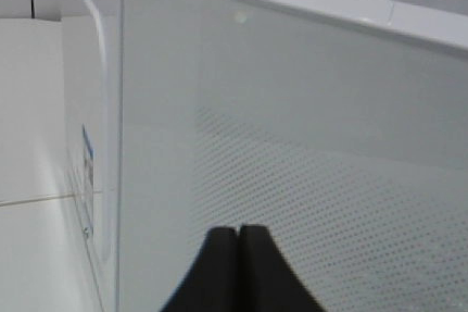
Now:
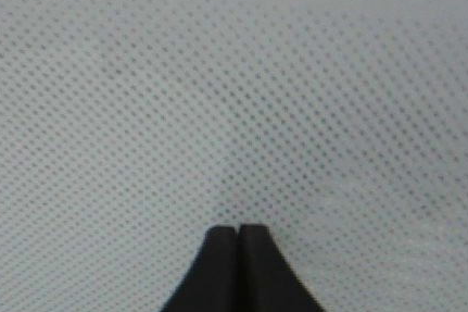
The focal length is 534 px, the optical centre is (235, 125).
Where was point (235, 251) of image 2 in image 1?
on the gripper
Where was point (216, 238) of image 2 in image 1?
on the gripper
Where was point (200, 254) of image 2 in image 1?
on the gripper
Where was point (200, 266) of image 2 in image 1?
on the gripper
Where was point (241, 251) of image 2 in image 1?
on the gripper
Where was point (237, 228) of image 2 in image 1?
on the gripper
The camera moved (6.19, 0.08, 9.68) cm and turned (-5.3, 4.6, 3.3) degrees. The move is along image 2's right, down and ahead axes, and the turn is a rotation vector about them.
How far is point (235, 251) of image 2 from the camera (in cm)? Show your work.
Match in image 1: it moves with the camera, so can't triangulate
Estimated depth ≈ 10.3 cm
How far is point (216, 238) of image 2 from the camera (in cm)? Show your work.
Match in image 1: it moves with the camera, so can't triangulate
Estimated depth ≈ 11.0 cm
